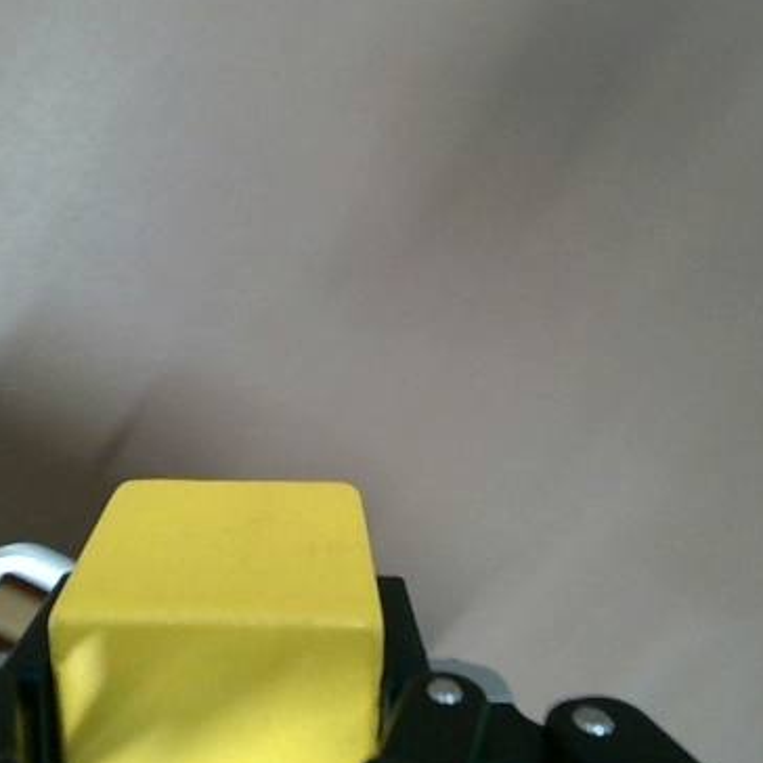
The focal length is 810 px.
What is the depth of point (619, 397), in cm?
50.8
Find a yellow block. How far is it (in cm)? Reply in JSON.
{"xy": [216, 625], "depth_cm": 11.9}
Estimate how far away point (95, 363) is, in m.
0.494
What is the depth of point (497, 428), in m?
0.514
